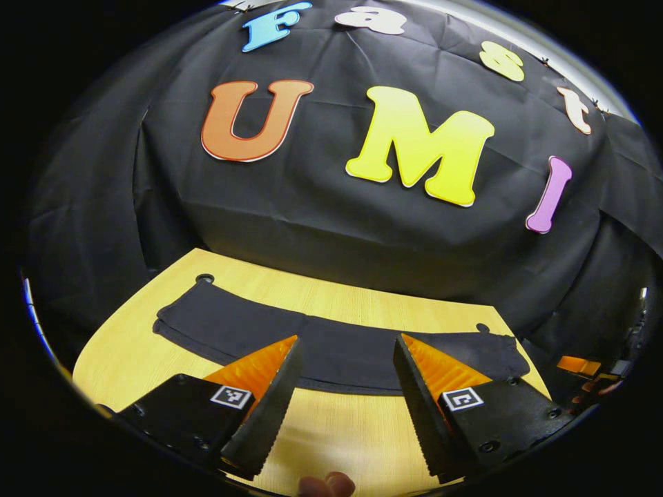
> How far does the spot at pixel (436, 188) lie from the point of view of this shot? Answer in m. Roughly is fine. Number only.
0.47
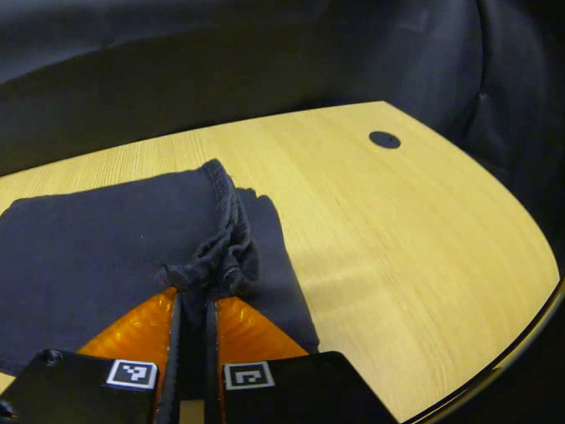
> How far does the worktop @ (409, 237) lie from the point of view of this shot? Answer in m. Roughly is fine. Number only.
0.25
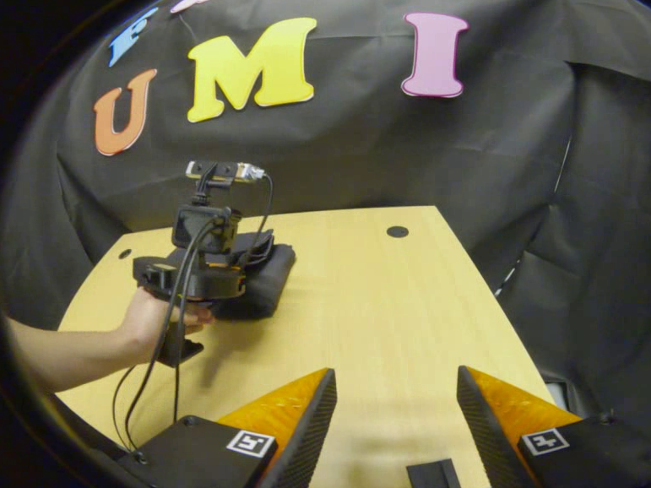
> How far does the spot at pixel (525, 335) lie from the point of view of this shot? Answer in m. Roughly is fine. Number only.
0.75
